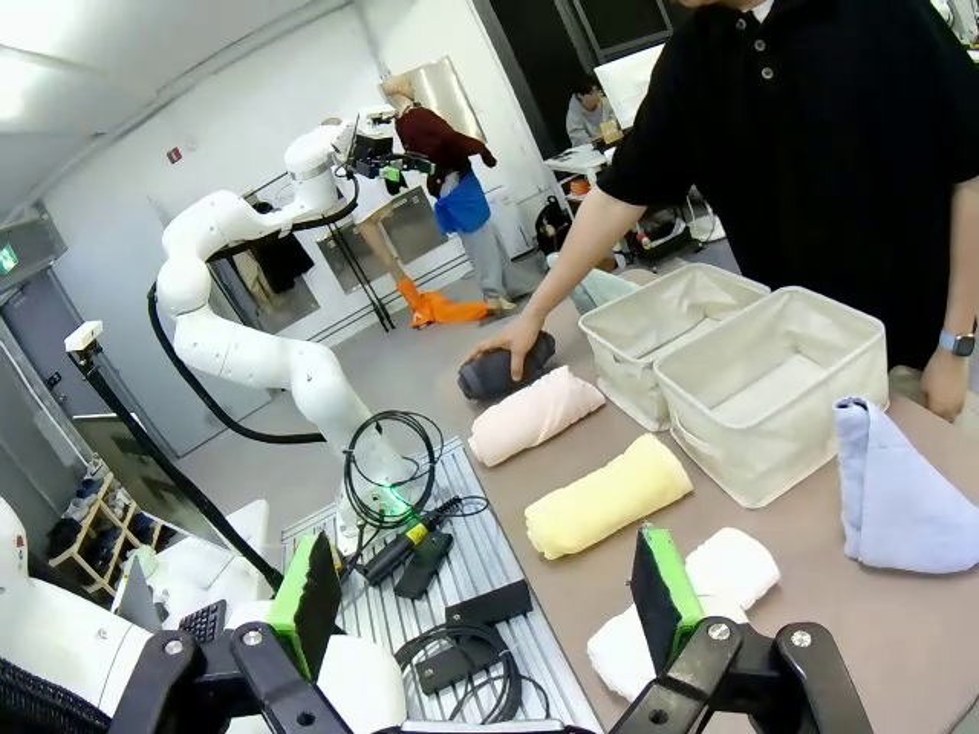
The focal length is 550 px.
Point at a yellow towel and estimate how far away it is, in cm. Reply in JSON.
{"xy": [644, 480], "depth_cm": 69.3}
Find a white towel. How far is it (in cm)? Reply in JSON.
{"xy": [731, 569], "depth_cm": 51.8}
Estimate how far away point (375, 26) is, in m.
3.652
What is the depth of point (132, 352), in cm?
372.0
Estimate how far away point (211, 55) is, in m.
3.173
